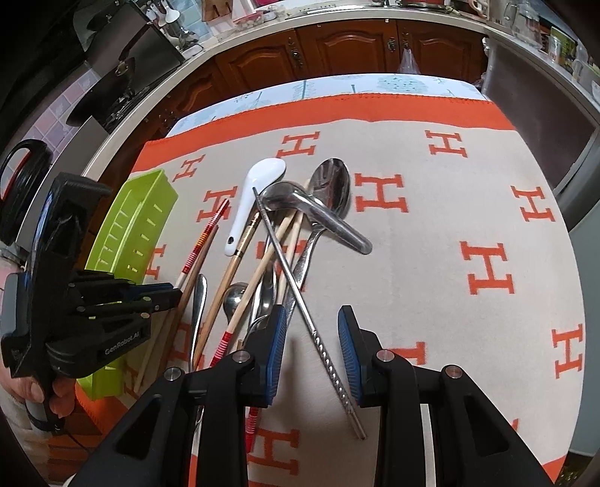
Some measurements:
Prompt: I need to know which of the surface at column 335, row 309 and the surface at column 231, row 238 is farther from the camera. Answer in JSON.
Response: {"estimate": "surface at column 231, row 238"}

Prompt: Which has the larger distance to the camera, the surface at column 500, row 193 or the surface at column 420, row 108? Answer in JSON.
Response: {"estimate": "surface at column 420, row 108"}

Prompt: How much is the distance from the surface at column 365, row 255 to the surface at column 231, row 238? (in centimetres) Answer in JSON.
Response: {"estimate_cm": 12.4}

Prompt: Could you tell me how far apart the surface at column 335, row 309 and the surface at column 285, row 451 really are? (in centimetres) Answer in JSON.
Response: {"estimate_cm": 12.0}

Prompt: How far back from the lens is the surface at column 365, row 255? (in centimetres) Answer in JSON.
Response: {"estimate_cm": 17.7}

